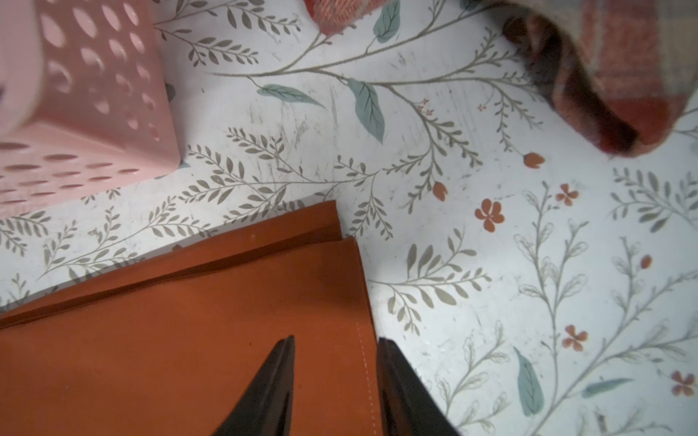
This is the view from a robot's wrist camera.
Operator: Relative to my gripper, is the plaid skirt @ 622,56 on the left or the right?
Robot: Confirmed: right.
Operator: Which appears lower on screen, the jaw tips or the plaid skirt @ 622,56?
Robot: The jaw tips are lower in the frame.
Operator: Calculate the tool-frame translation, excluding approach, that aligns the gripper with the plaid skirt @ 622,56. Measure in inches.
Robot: It's 5.2 in to the right and 3.9 in up.
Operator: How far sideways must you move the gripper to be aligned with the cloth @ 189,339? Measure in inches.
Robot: Close to 3.5 in to the left.
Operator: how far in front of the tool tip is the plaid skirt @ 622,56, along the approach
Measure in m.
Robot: That'd be 0.072 m.
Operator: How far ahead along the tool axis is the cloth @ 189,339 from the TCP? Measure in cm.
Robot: Looks like 3.5 cm.
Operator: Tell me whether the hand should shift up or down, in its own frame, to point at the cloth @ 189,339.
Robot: In the gripper's frame, pointing straight at the cloth @ 189,339 requires the gripper to move down.
